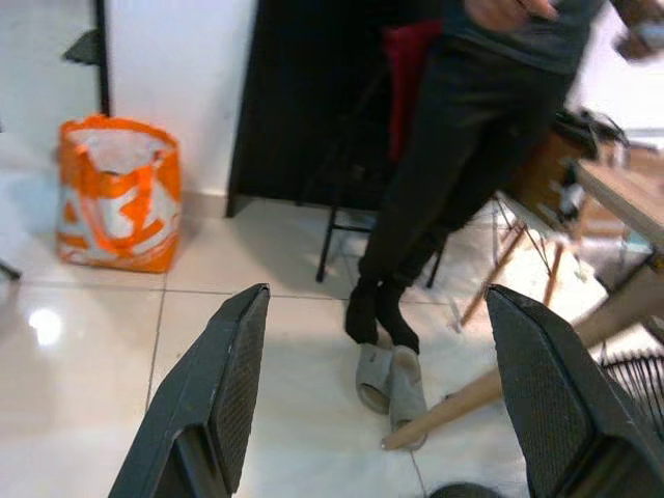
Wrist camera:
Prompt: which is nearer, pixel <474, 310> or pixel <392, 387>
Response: Pixel <392, 387>.

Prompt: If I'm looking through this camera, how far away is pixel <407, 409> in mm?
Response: Approx. 913 mm.

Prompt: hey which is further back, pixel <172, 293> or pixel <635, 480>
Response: Pixel <172, 293>.

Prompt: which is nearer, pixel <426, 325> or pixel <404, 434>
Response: Pixel <404, 434>.

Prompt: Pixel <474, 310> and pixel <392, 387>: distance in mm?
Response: Approx. 391 mm.

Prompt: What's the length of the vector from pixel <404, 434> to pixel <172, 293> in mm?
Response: Approx. 635 mm.

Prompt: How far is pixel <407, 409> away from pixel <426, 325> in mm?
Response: Approx. 328 mm.

